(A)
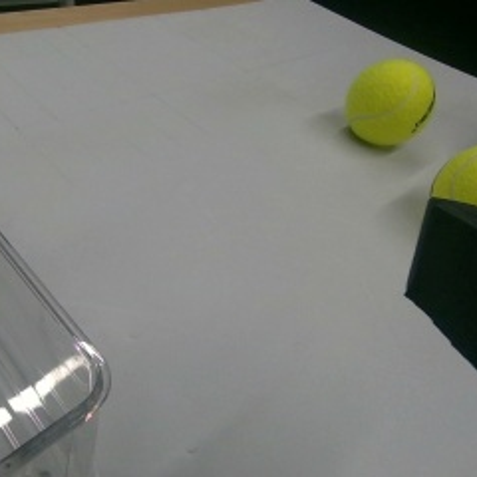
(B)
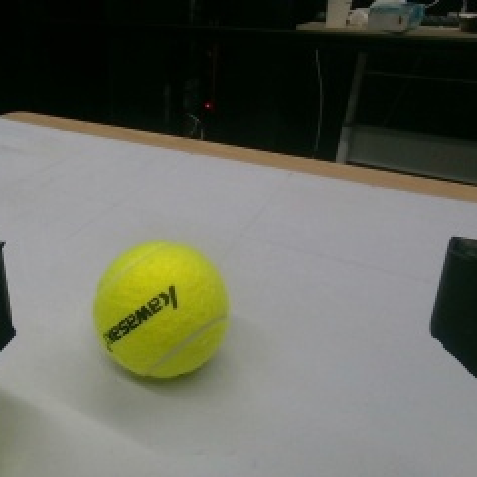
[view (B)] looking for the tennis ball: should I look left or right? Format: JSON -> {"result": "left"}
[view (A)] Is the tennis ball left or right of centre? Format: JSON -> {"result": "right"}
